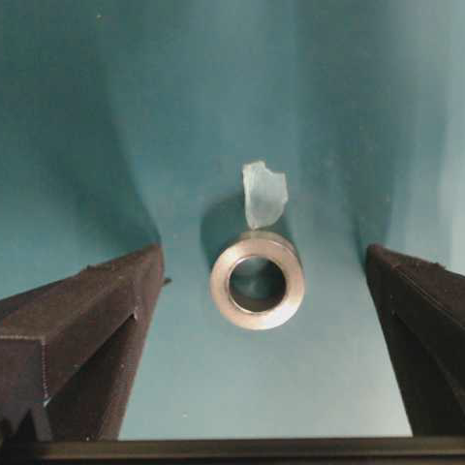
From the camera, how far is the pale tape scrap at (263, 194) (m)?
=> Approximately 0.16 m
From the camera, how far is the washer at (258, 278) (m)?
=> Approximately 0.16 m
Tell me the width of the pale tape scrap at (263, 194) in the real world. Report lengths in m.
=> Approximately 0.01 m
